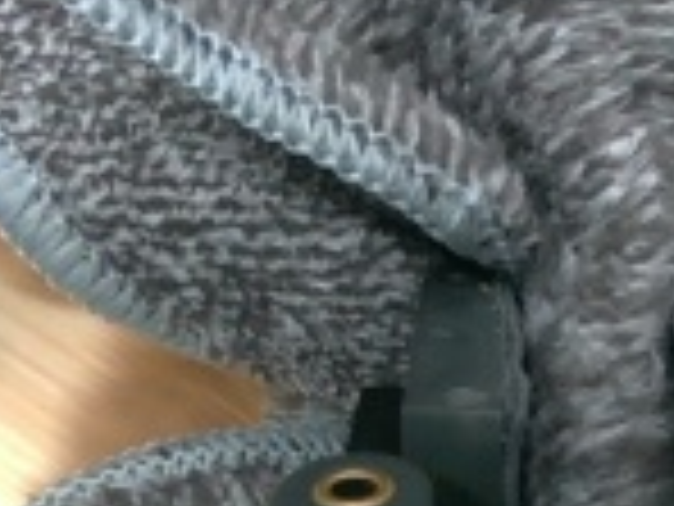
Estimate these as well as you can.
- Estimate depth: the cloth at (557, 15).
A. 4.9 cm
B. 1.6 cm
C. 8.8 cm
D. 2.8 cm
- C.
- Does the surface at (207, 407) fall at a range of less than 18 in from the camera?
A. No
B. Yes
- B.
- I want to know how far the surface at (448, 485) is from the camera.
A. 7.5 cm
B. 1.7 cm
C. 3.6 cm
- A.
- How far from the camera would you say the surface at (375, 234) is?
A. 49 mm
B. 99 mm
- B.
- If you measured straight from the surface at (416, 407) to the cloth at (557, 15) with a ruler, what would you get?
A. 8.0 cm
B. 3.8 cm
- B.
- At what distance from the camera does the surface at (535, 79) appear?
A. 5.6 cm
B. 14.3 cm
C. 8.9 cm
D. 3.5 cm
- C.
